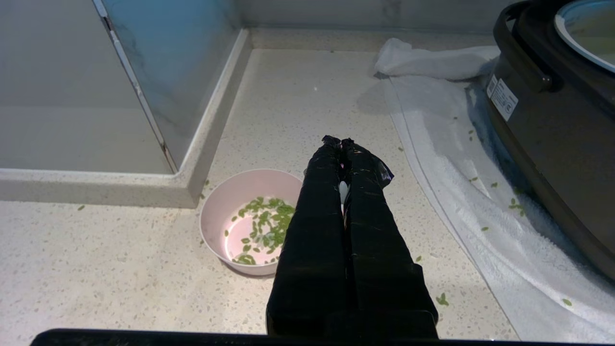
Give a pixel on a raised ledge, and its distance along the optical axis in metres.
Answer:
(96, 185), 0.350 metres

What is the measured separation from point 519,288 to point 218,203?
1.044ft

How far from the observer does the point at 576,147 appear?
285 mm

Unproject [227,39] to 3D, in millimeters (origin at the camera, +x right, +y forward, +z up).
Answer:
(-136, 521, 235)

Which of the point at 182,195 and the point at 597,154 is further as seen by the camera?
the point at 182,195

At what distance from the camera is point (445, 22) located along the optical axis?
60.2cm

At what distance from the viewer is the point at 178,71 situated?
34.3 cm

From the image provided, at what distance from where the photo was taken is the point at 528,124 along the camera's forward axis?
1.104ft

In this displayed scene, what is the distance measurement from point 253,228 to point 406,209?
181 mm

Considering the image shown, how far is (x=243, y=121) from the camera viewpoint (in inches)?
18.94

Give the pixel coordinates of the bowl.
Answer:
(231, 196)

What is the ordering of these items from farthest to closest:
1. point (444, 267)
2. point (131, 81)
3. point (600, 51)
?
point (600, 51) → point (444, 267) → point (131, 81)

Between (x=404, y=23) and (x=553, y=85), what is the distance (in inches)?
15.02

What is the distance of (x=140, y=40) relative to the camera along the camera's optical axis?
0.268m

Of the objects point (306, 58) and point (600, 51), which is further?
point (306, 58)

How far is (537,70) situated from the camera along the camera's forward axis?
0.997 ft

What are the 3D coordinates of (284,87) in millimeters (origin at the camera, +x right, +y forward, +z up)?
(-43, 547, 162)

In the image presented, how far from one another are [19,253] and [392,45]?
0.601 metres

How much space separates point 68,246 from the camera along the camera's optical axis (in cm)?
33.7
